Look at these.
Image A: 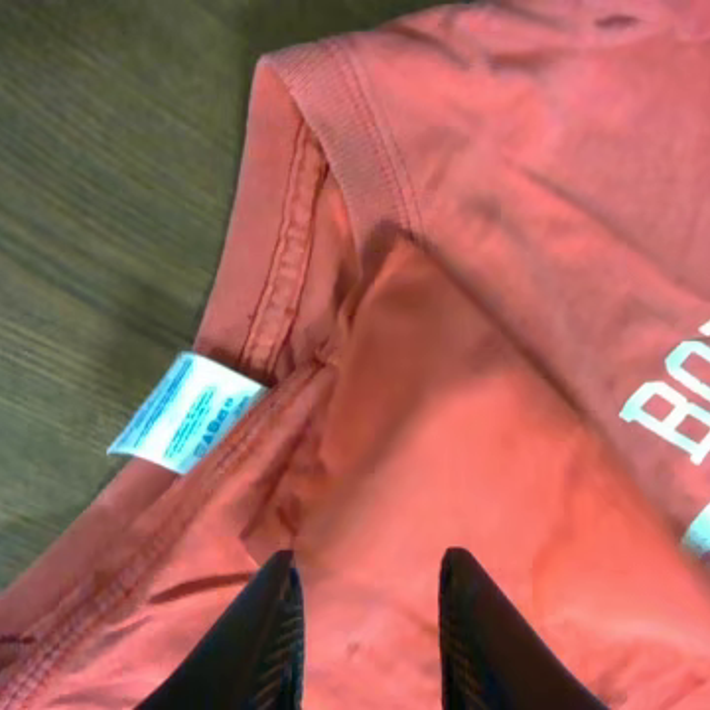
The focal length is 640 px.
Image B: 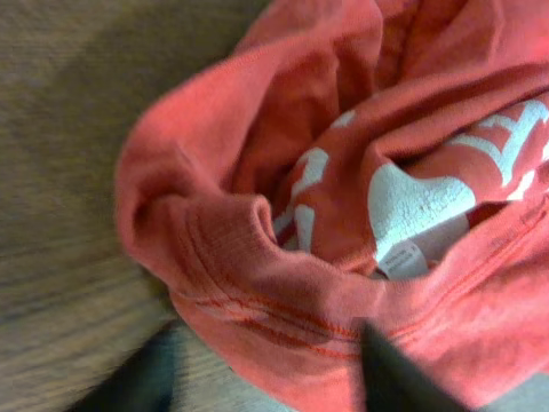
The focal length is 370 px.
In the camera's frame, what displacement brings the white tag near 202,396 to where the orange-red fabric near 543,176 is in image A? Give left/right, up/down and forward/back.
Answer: Right by 10.7 centimeters, up by 7.2 centimeters, forward by 2.5 centimeters
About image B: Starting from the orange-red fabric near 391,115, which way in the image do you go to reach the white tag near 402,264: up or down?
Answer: Down
